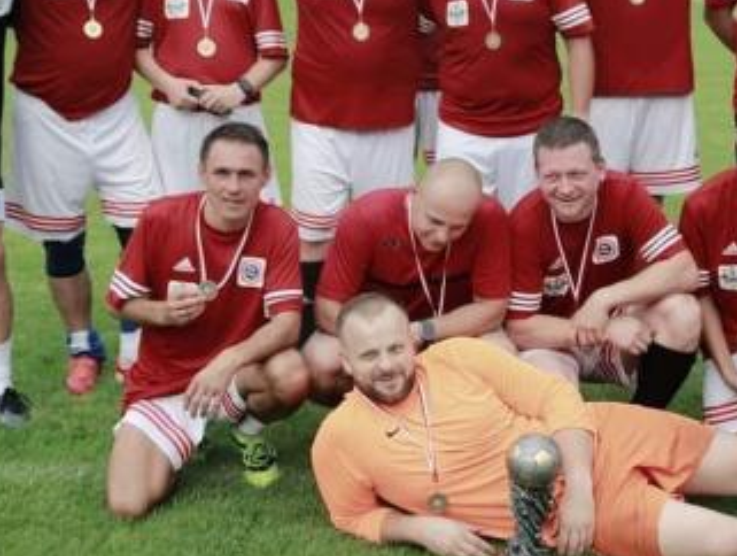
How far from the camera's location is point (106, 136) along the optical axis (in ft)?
19.8

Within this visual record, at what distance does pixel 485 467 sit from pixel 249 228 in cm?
135

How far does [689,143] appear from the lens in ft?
20.5

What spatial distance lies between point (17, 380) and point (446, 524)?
2781 mm

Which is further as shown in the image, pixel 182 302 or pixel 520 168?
pixel 520 168

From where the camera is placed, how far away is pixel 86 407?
580 centimetres

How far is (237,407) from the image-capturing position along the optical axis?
505 cm

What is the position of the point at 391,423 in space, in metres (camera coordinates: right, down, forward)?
(0.07, 0.45, 4.17)

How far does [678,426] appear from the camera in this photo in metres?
4.25

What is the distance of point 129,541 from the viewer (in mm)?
4436

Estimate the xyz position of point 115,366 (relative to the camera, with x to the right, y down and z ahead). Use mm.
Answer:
(-1163, 404, 6385)

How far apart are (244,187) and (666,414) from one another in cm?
166

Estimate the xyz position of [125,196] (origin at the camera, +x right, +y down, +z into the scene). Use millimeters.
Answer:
(-1085, -368, 6123)

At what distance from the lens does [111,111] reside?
604 centimetres

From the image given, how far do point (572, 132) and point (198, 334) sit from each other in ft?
5.15

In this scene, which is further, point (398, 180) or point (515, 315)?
point (398, 180)

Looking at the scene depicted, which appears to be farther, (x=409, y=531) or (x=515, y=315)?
(x=515, y=315)

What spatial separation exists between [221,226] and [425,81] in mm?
1789

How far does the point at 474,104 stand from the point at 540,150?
3.92 ft

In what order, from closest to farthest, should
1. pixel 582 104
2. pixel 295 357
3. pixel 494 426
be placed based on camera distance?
pixel 494 426 < pixel 295 357 < pixel 582 104

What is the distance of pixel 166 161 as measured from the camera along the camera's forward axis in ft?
20.2

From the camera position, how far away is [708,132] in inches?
471

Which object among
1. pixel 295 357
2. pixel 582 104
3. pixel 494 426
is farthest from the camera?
pixel 582 104
